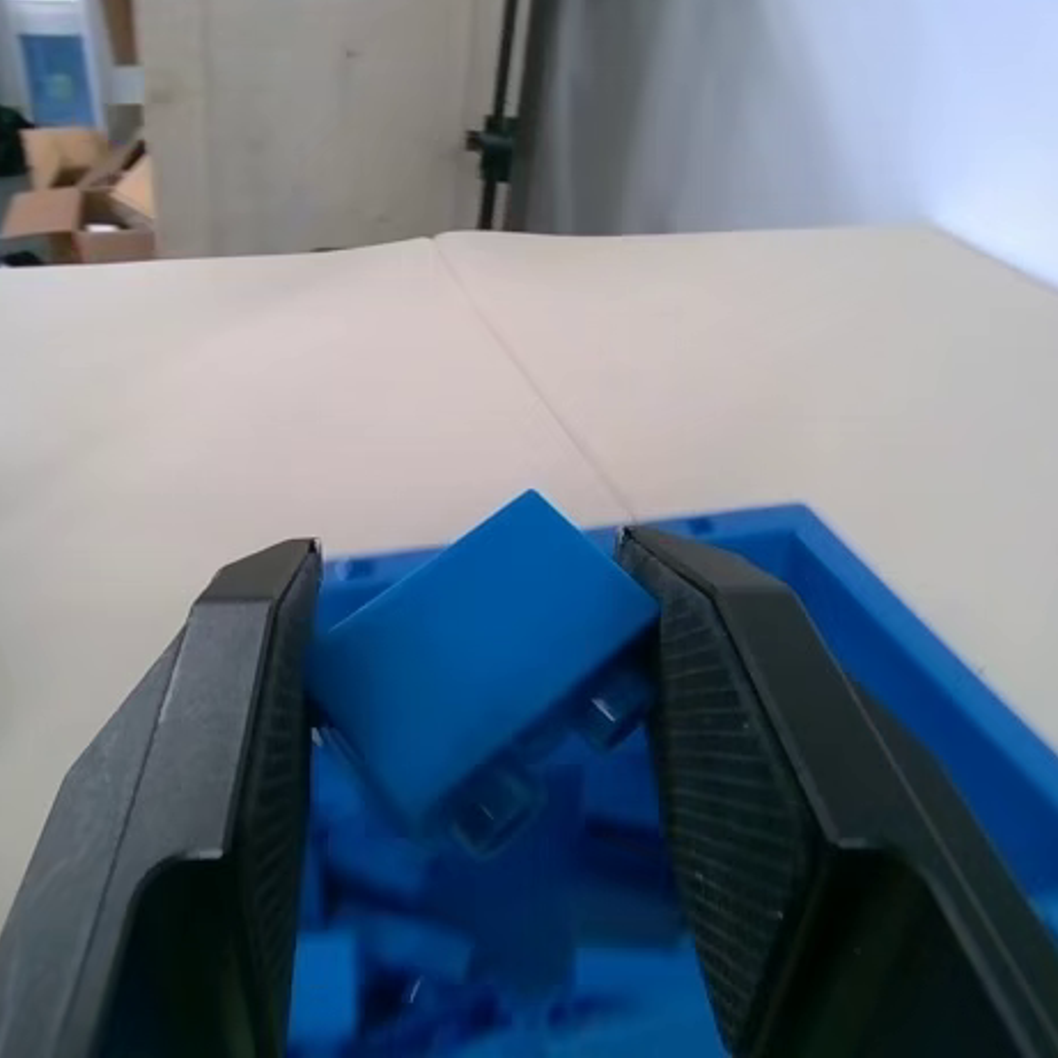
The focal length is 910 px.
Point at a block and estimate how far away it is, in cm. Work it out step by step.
Position in the image: (476, 655)
Endpoints: (362, 770), (636, 585)
Span in the image = √((636 − 362)² + (770 − 585)²) = 331 px
True span ≈ 3.2 cm
Depth = focal length × true span / span in the image = 910 × 3.2 / 331 = 8.8 cm
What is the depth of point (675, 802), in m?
0.083
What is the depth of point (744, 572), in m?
0.084
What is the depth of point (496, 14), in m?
1.016
